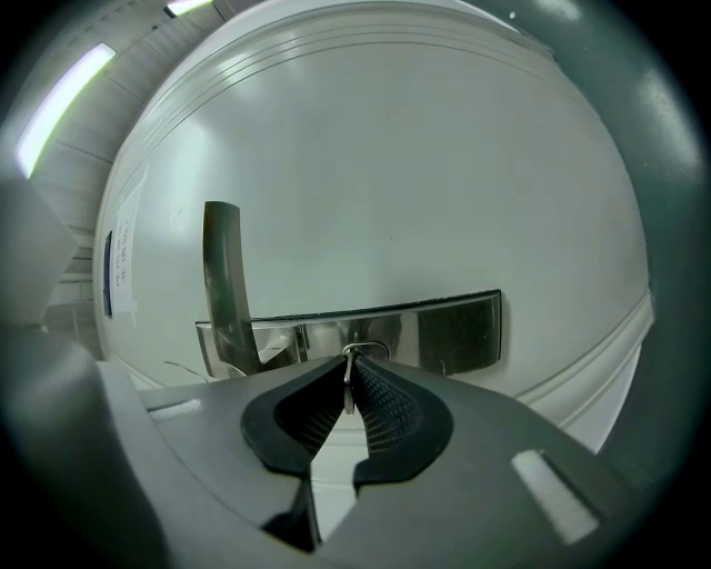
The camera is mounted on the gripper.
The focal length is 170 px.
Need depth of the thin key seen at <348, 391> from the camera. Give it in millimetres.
97

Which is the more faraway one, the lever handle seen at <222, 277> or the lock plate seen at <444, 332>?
lock plate

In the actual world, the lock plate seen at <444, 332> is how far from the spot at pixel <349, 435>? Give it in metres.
0.130

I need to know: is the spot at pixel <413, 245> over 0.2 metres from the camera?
No.

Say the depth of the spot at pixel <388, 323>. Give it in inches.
4.8

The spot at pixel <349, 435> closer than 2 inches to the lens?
No.

